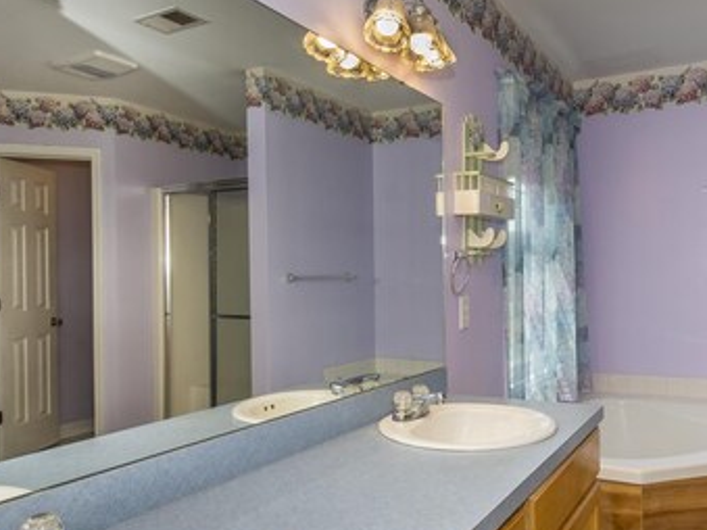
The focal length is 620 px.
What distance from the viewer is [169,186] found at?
49.8 inches

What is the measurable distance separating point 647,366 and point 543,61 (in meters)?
1.77

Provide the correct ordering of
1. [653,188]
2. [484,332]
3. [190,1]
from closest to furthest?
[190,1]
[484,332]
[653,188]

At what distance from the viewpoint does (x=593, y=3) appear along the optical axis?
8.30 feet

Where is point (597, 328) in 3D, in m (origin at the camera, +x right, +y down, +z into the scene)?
(1.44, 0.37, 3.48)

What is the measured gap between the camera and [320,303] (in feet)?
5.38

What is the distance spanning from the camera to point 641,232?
334 cm

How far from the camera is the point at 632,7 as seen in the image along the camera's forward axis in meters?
2.55

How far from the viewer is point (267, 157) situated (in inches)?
57.2

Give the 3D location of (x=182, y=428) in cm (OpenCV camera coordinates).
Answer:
(-32, 31, 123)

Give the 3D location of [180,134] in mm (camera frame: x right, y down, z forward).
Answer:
(-335, -258, 1296)

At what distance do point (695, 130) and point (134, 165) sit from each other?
3.07m

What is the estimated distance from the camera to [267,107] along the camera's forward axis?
1.47m

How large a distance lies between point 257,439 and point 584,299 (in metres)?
2.53

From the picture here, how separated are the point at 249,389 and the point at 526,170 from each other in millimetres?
1758

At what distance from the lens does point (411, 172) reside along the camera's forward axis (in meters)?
1.99

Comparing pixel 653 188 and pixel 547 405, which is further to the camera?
pixel 653 188

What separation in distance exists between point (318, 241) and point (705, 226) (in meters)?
2.53

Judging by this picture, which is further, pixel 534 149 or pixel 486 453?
pixel 534 149

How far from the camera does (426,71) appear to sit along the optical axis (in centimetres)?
207

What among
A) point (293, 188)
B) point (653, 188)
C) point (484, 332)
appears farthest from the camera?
point (653, 188)

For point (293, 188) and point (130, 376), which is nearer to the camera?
point (130, 376)

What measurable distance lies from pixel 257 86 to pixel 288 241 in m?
0.36
